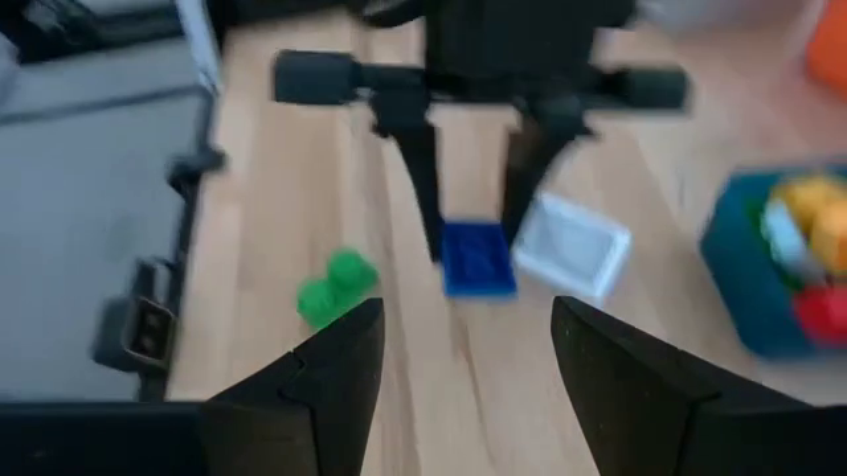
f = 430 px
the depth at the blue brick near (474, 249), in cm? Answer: 22.5 cm from the camera.
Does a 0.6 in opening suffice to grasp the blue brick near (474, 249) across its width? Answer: Nope
